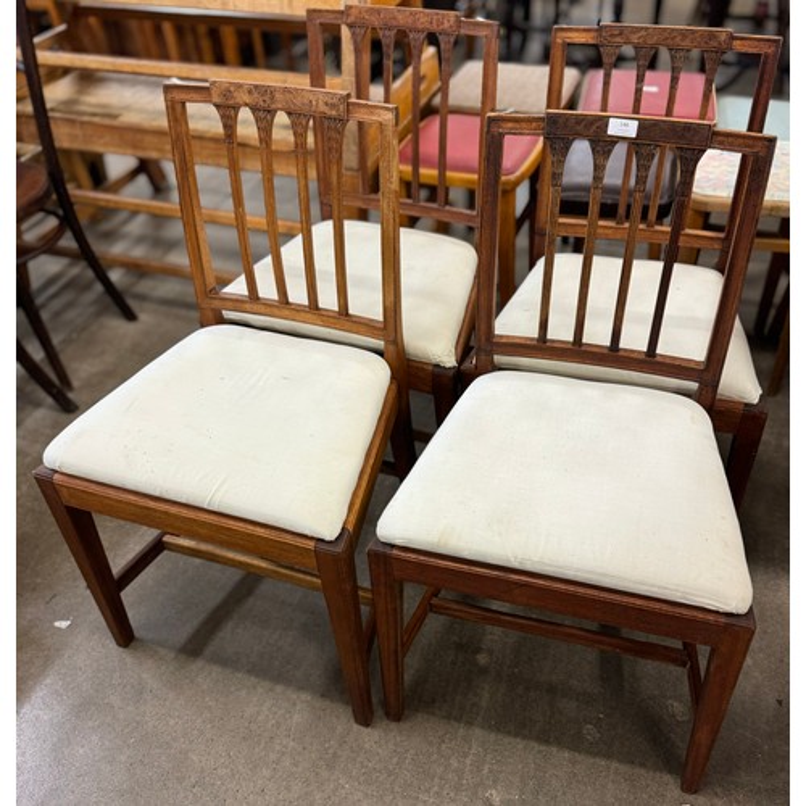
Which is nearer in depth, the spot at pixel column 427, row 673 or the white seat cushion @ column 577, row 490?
The white seat cushion @ column 577, row 490, by the look of it.

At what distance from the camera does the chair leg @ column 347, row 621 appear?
Its depth is about 175.1 centimeters.

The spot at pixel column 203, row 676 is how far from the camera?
Close to 201.5 centimeters.

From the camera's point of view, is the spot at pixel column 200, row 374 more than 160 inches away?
Nope

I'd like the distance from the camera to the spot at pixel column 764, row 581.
I'd estimate 211.6 centimeters.

